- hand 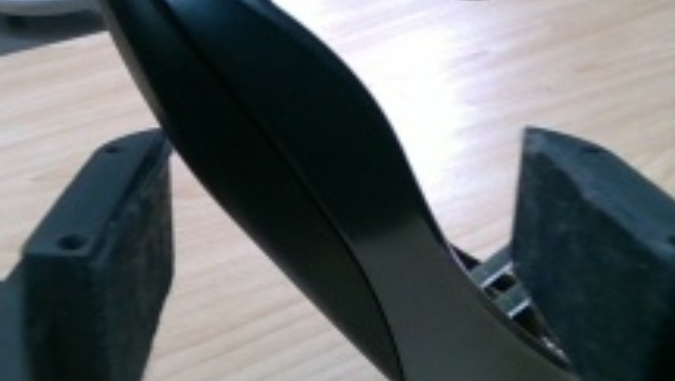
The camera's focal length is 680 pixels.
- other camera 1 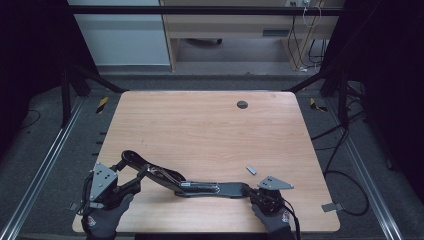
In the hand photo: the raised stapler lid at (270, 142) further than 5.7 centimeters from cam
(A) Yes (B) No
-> (A)
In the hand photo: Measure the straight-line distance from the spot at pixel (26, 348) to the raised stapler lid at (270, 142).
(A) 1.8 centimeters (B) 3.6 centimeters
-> (B)
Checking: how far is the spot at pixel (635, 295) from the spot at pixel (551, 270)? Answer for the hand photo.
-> 2.0 centimeters
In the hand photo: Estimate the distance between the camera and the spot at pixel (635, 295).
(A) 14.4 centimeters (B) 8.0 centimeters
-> (B)
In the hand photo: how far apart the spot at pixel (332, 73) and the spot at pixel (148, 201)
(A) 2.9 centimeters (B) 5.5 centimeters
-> (A)
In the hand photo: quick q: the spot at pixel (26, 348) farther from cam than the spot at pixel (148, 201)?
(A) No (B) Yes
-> (A)
